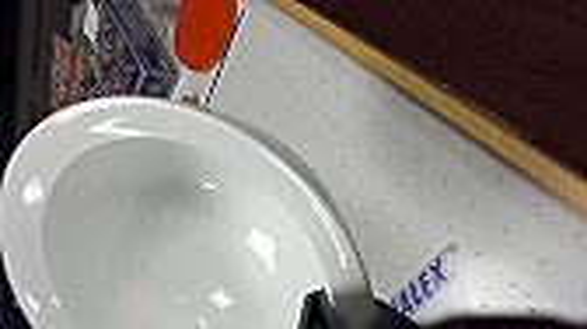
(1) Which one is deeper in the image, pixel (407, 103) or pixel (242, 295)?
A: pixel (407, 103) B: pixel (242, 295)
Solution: A
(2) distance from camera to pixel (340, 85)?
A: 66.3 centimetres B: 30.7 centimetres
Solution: B
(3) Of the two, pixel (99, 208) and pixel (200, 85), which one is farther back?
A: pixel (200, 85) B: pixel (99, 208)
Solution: A
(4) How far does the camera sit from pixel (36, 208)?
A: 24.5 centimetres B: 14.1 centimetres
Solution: B
